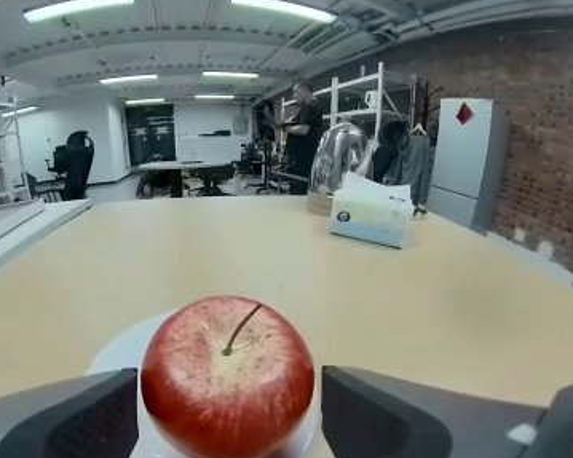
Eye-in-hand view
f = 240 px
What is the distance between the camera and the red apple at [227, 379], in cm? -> Somewhere near 7.0 centimetres.
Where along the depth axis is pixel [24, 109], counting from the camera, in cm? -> Maybe 332.7 centimetres.
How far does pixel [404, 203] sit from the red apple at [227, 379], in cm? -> approx 40.8 centimetres
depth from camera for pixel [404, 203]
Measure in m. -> 0.404 metres.
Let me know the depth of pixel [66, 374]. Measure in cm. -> Roughly 10.8 centimetres from the viewpoint.
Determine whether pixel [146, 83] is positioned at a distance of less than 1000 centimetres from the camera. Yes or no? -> yes
